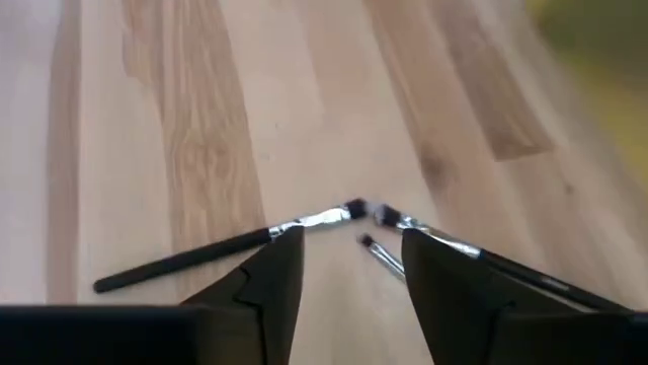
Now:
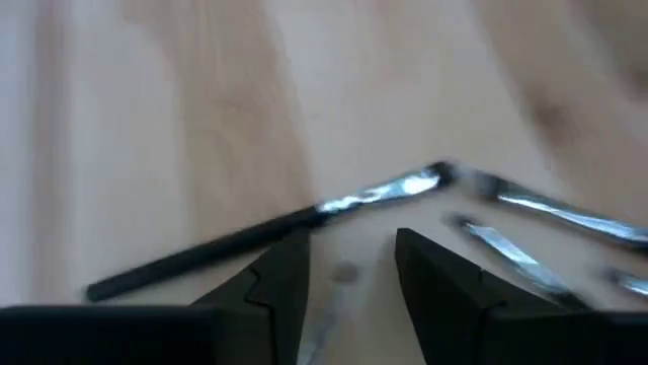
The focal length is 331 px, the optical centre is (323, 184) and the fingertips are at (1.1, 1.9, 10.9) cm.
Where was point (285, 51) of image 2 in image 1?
[244, 108]
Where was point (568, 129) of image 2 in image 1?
[445, 176]
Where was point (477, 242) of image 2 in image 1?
[376, 259]
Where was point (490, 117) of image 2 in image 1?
[396, 166]
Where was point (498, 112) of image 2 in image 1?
[402, 162]
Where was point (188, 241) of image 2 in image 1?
[171, 250]
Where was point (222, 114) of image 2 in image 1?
[198, 154]
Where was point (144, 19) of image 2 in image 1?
[140, 77]
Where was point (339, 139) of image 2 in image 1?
[286, 179]
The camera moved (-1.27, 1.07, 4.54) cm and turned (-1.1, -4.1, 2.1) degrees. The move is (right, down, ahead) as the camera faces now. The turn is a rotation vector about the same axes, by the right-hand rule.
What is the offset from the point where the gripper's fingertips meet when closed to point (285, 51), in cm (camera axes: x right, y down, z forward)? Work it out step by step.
Same point in image 1: (244, 108)
Lens distortion: small
With the camera's turn undone = (244, 108) rotated by (1.1, 4.1, -2.1) degrees = (266, 105)
Shift in y = 105 - 51 = 54 px
Pixels from centre = 105 - 184 = -79 px
Depth = (focal length · move down - pixels from centre · move ahead) / shift = (331 · 1.07 - (-79) · 4.54) / 54 = (354.17 - (-358.66)) / 54 = 712.83 / 54 = 13.2 cm
Right of the camera = (x - centre x) · depth / focal length = (285 - 323) · 13.2 / 331 = -1.5 cm
Down from the camera = (y - centre y) · depth / focal length = (51 - 184) · 13.2 / 331 = -5.3 cm
From the fingertips = (right, down, depth) - fingertips = (-1.5, -5.3, 13.2) - (1.1, 1.9, 10.9) = (-2.6, -7.2, 2.3) cm
Between the fingers? no
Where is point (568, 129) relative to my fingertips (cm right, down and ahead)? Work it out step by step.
Same point in image 1: (445, 176)
Lens distortion: small
With the camera's turn undone = (445, 176) rotated by (1.1, 4.1, -2.1) degrees = (472, 164)
Shift in x = 472 - 568 = -96 px
Pixels from centre = 472 - 323 = 149 px
Depth = (focal length · move right - pixels from centre · move ahead) / shift = (331 · (-1.27) - 149 · 4.54) / (-96) = (-420.37 - 676.46) / (-96) = -1096.83 / (-96) = 11.4 cm
Right of the camera = (x - centre x) · depth / focal length = (568 - 323) · 11.4 / 331 = 8.4 cm
Down from the camera = (y - centre y) · depth / focal length = (129 - 184) · 11.4 / 331 = -1.9 cm
From the fingertips = (right, down, depth) - fingertips = (8.4, -1.9, 11.4) - (1.1, 1.9, 10.9) = (7.3, -3.8, 0.5) cm
Between the fingers? no
